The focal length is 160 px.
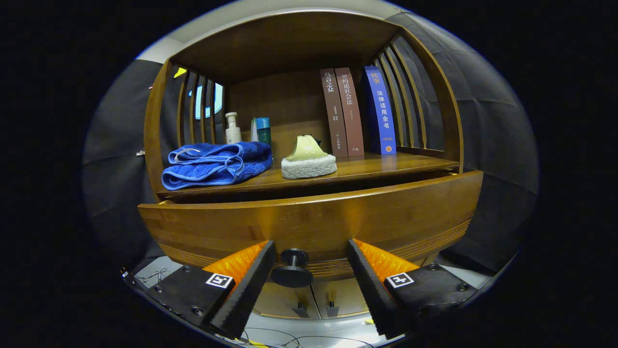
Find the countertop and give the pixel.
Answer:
(386,166)

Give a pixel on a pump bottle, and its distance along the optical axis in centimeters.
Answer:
[232, 128], 38.1 centimeters

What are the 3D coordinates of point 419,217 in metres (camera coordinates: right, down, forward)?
(0.113, 0.046, 0.137)

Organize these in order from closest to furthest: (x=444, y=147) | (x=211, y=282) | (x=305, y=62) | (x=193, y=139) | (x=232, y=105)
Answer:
(x=211, y=282)
(x=444, y=147)
(x=193, y=139)
(x=305, y=62)
(x=232, y=105)

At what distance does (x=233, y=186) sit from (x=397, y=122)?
406mm

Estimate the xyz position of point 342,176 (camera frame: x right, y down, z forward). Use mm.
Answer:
(34, -5, 179)

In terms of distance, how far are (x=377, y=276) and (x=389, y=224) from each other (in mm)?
74

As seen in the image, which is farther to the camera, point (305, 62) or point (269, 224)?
point (305, 62)

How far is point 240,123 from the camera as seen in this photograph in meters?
0.491

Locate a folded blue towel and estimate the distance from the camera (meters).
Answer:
(216, 164), 0.197 meters

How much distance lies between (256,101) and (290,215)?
51.9 centimetres

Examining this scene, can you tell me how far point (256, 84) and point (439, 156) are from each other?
0.604 metres

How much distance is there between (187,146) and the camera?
0.760ft

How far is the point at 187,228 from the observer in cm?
13.8

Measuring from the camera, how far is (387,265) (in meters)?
0.087

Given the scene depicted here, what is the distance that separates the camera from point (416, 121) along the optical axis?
27.0 centimetres

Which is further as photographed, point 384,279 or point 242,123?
point 242,123

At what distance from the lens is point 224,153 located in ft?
0.712

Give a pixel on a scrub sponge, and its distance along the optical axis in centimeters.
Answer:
[308, 161], 18.3 centimeters

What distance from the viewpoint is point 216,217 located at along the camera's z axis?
0.133 meters

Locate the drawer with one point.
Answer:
[314, 222]

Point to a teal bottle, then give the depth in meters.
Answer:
(261,131), 0.385 meters

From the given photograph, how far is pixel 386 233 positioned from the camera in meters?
0.139
